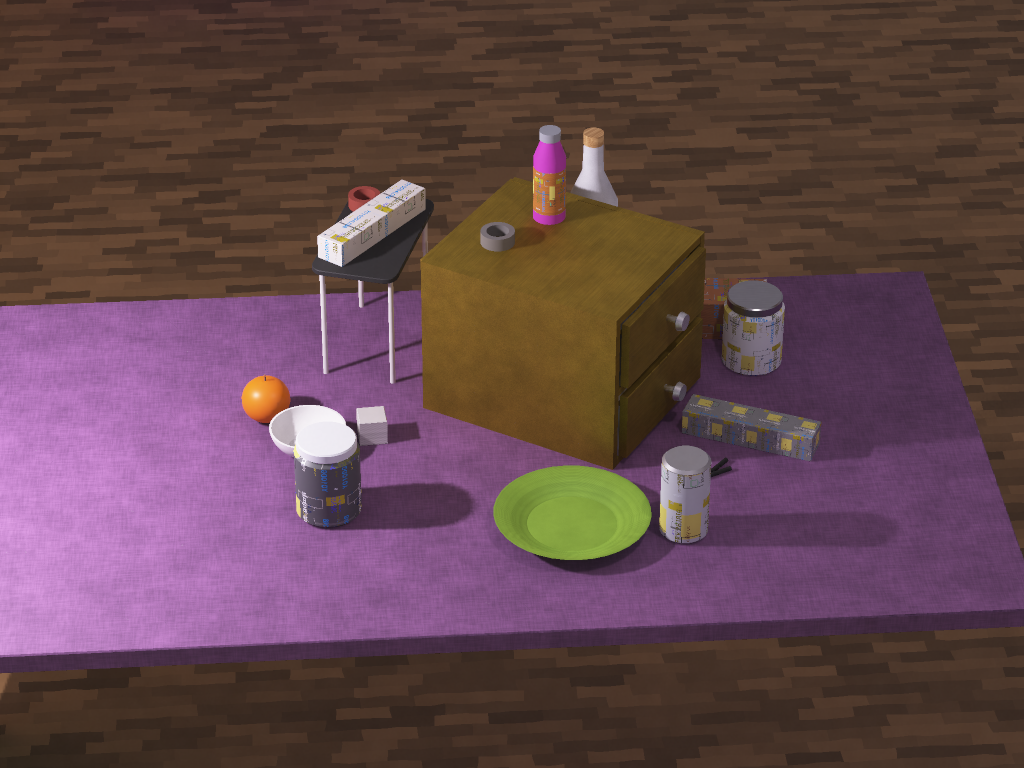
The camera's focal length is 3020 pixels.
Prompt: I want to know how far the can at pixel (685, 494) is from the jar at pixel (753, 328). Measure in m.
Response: 0.42

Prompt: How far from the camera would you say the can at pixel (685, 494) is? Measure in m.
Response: 4.03

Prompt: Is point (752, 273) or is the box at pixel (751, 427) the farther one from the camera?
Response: point (752, 273)

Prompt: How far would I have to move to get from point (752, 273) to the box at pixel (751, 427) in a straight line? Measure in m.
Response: 2.01

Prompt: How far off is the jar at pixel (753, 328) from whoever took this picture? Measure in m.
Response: 4.36

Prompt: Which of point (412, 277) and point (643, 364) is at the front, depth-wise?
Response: point (643, 364)

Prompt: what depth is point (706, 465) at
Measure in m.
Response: 4.02

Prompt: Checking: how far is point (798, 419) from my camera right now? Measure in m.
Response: 4.25

